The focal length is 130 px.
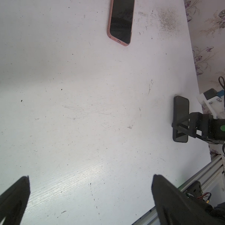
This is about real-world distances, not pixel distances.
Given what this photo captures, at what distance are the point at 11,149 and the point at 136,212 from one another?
0.349 meters

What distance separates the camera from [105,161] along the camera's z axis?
312 mm

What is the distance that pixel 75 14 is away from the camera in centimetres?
28.8

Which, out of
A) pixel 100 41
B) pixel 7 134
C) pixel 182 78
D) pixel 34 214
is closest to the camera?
pixel 7 134

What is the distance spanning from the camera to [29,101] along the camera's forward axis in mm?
219

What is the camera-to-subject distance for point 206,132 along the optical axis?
0.391 metres

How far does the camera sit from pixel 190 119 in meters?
0.420

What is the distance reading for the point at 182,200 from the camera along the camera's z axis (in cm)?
7.5

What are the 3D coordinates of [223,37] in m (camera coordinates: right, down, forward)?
(0.434, -0.278, 0.581)

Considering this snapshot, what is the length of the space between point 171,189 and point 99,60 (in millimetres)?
296

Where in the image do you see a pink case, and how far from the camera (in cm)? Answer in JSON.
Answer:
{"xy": [121, 20], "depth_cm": 35.6}

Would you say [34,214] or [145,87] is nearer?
[34,214]

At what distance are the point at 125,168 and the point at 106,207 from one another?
9.9cm

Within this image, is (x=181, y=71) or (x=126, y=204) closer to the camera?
(x=126, y=204)

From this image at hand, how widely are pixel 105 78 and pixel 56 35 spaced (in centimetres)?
14.3

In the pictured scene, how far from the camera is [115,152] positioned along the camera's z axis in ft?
1.086

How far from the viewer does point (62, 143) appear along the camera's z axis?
25.4 centimetres

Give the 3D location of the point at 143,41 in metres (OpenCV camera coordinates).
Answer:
(0.091, -0.210, 0.416)
